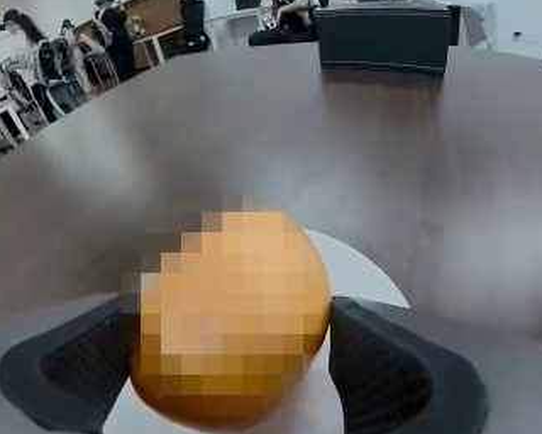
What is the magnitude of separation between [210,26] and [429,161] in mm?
4100

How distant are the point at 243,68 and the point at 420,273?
0.517m

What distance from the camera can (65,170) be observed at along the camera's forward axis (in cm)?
30.0

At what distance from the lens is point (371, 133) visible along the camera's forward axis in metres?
0.259

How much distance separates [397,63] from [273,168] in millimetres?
306

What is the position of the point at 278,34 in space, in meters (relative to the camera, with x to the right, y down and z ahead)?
(0.143, -2.011, 2.474)

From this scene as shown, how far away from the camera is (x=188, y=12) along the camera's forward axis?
304.1cm

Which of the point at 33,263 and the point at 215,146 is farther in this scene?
the point at 215,146

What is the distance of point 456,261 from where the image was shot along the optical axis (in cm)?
15.1

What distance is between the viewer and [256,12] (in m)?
2.648

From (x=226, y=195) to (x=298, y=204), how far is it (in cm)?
6.3

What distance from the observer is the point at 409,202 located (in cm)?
18.9

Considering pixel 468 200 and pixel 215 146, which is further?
pixel 215 146

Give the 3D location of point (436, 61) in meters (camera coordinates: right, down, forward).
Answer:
(0.261, -0.223, 0.326)

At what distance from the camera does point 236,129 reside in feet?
0.994

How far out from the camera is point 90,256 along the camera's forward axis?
0.187 metres

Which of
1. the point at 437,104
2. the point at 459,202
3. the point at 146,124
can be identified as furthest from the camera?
the point at 146,124

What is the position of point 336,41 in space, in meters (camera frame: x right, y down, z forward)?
(0.119, -0.288, 0.375)

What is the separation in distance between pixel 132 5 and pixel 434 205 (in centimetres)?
589.1

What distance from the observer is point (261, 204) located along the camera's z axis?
209 mm

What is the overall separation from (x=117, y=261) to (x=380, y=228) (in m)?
0.195

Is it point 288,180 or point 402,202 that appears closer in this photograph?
point 402,202

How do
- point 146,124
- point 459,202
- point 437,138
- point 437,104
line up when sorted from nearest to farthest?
point 459,202 < point 437,138 < point 437,104 < point 146,124
